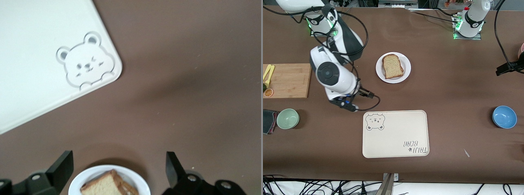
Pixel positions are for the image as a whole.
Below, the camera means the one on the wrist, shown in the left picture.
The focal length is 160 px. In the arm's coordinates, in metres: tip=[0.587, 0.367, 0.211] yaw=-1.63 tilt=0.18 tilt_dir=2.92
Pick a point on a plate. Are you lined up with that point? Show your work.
Plate: pixel (81, 183)
Where the gripper would land: (128, 97)
Gap right in the image ≈ -0.132 m
Gap up in the image ≈ -0.242 m
Image right, in the arm's axes = (cos(yaw), sin(yaw)) = (cos(-1.63), sin(-1.63)) = (-0.059, -0.998)
Image up, in the arm's axes = (-sin(yaw), cos(yaw)) = (0.998, -0.059)
Move = gap right × image right + gap up × image up = -0.132 × (-0.059, -0.998) + (-0.242) × (0.998, -0.059) = (-0.234, 0.146) m
New position = tip + move = (0.587, 0.367) + (-0.234, 0.146) = (0.353, 0.513) m
Distance to move = √((-0.234)² + 0.146²) = 0.276 m
Lined up (within 0.02 m)? 0.276 ≥ 0.02, so no
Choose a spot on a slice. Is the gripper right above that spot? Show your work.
Slice: pixel (102, 187)
Where the gripper would land: (128, 97)
Gap right in the image ≈ -0.069 m
Gap up in the image ≈ -0.232 m
Image right, in the arm's axes = (cos(yaw), sin(yaw)) = (cos(-1.63), sin(-1.63)) = (-0.059, -0.998)
Image up, in the arm's axes = (-sin(yaw), cos(yaw)) = (0.998, -0.059)
Move = gap right × image right + gap up × image up = -0.069 × (-0.059, -0.998) + (-0.232) × (0.998, -0.059) = (-0.227, 0.083) m
New position = tip + move = (0.587, 0.367) + (-0.227, 0.083) = (0.360, 0.450) m
Distance to move = √((-0.227)² + 0.083²) = 0.242 m
Lined up (within 0.02 m)? 0.242 ≥ 0.02, so no
